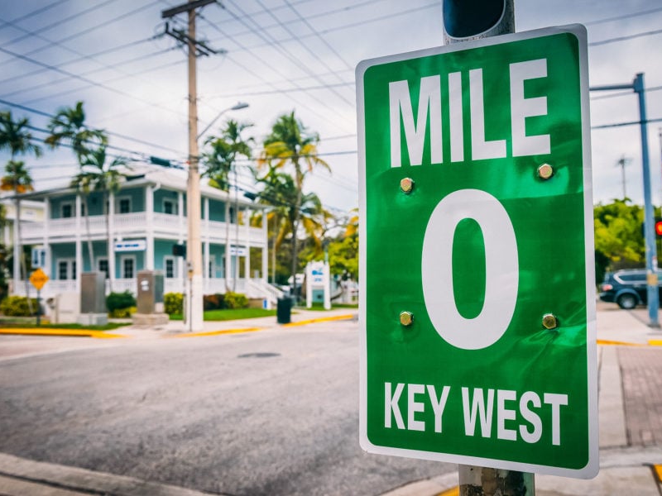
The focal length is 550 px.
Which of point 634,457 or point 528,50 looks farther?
point 634,457

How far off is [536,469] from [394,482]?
3.74 m

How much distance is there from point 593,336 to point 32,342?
1787cm

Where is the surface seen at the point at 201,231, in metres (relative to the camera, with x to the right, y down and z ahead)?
(-7.56, -0.94, 32.12)

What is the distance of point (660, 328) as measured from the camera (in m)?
15.6

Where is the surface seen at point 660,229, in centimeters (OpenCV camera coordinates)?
(900, -51, 1473)

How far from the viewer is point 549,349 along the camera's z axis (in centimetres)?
124

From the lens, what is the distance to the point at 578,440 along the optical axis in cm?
121

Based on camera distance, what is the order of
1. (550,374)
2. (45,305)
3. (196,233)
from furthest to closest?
(45,305)
(196,233)
(550,374)

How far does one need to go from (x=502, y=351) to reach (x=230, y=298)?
96.4 ft

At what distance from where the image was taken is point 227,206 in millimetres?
30662

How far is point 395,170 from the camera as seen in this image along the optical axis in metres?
1.43

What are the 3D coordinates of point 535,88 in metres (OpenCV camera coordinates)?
(0.49, -0.38, 1.30)

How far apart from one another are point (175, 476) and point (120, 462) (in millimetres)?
725

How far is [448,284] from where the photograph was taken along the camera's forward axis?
1333 mm

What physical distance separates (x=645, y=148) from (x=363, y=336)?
1753 cm

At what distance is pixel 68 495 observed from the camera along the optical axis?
4.44 metres

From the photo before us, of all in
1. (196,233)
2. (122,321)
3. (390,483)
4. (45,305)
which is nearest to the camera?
(390,483)

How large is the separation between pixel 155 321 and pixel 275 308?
1257 centimetres

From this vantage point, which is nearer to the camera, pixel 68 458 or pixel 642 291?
pixel 68 458

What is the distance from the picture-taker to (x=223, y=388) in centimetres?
838

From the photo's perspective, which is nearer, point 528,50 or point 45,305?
point 528,50

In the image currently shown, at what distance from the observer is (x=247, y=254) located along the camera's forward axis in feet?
109
